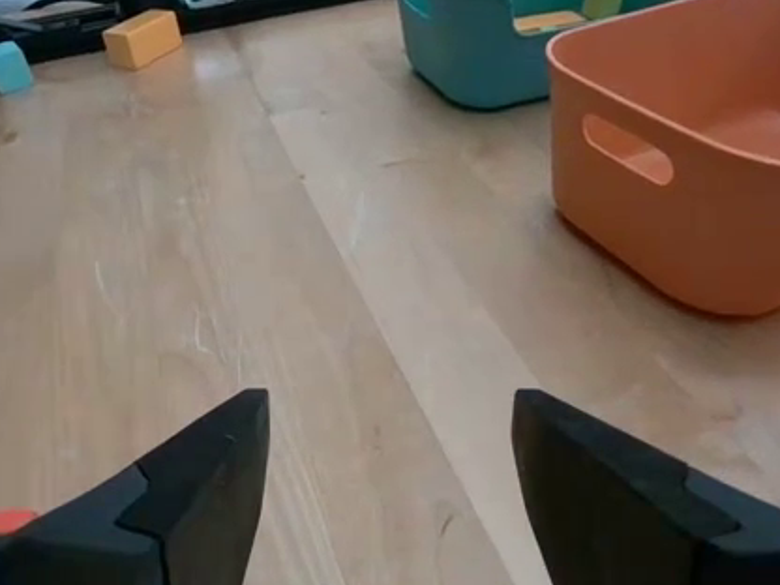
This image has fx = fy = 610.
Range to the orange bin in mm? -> Roughly 345 mm
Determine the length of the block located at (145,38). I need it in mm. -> Roughly 68 mm
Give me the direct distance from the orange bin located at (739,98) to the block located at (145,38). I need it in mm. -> Roughly 439 mm
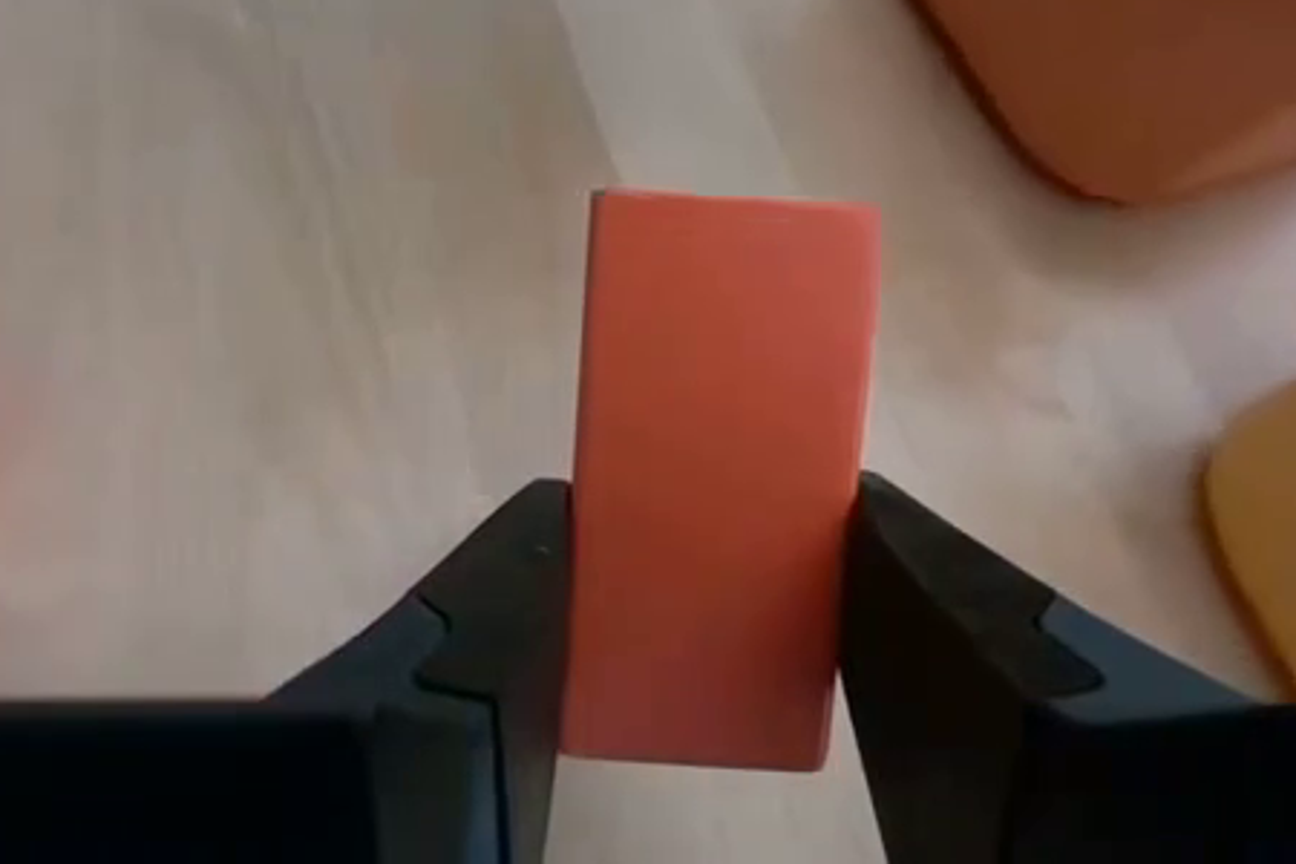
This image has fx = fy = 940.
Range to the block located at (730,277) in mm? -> Roughly 91 mm
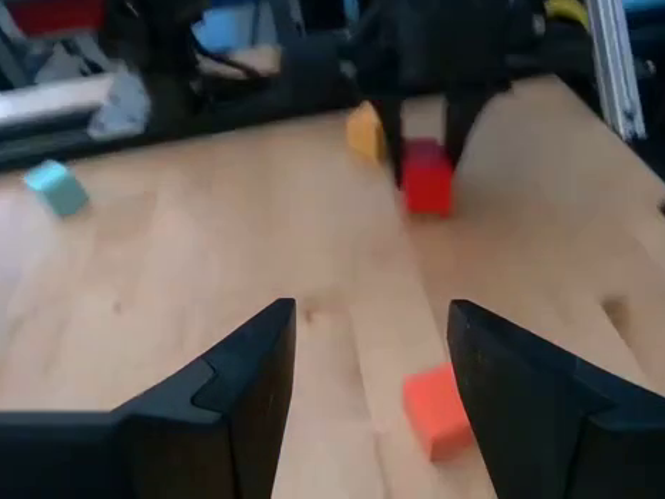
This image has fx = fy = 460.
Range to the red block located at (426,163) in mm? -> Roughly 308 mm
